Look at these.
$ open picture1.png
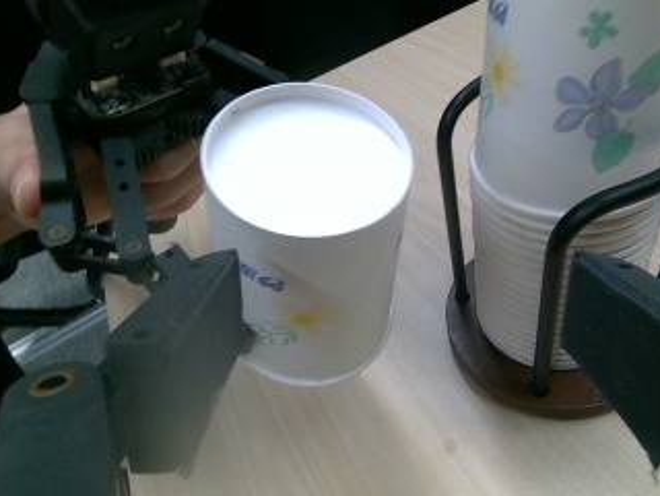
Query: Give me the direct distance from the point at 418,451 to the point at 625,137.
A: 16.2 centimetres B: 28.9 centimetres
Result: A
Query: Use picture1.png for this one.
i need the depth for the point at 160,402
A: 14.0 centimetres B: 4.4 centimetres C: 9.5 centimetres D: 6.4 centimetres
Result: D
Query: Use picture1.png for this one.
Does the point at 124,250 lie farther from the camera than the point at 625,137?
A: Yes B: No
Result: A
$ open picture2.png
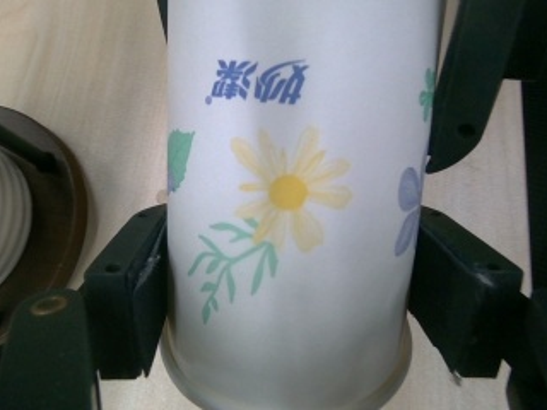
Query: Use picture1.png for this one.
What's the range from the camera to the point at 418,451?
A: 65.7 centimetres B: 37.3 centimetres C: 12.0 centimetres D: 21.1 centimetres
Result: D
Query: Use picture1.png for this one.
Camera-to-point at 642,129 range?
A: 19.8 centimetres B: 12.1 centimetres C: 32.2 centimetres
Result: B
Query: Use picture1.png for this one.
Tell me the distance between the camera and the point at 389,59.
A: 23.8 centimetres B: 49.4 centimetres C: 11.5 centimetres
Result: B
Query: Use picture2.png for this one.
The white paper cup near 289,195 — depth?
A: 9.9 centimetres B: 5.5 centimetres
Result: B
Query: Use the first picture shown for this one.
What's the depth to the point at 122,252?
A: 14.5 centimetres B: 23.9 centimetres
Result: A
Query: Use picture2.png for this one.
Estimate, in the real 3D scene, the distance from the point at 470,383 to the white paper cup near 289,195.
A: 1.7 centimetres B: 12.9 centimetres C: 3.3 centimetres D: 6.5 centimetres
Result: B
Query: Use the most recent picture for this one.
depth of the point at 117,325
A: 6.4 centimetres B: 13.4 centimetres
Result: A
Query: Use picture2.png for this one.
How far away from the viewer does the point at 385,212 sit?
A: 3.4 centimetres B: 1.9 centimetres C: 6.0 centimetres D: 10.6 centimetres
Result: C
